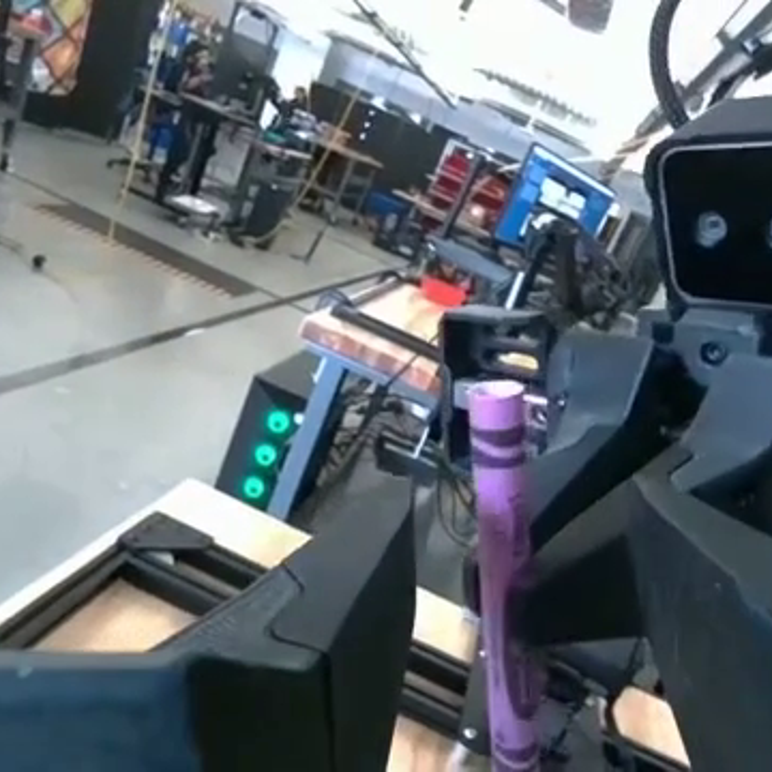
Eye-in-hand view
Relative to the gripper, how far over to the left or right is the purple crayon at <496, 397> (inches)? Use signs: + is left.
0.2
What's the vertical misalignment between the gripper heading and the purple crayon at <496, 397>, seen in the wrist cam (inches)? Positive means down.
-0.7
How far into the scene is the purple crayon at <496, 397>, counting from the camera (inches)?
4.2
